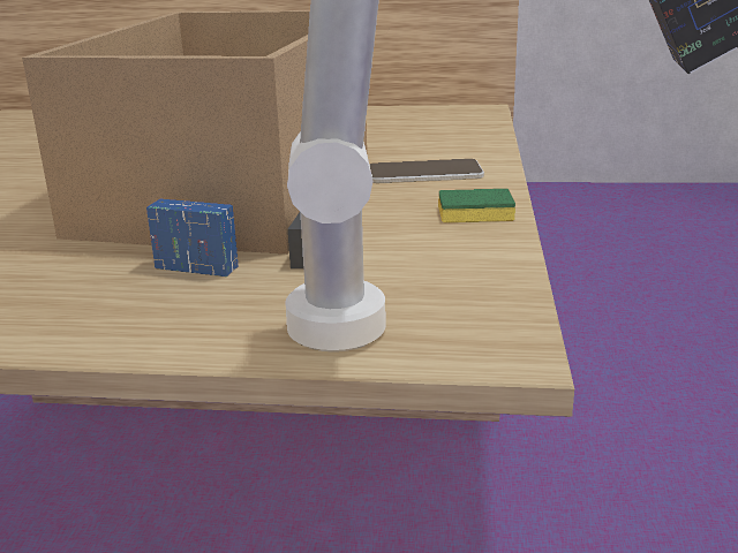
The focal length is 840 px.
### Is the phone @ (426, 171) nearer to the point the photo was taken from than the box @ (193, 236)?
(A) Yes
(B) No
B

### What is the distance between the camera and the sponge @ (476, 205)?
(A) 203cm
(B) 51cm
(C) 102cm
C

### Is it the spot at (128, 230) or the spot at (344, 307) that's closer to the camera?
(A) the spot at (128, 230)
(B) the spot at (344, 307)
B

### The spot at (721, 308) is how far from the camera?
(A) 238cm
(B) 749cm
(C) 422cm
A

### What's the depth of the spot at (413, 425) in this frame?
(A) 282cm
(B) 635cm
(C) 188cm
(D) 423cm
C

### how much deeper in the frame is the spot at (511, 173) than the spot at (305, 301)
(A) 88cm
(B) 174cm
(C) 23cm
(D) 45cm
D

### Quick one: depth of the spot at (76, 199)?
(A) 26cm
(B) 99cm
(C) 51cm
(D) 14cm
B

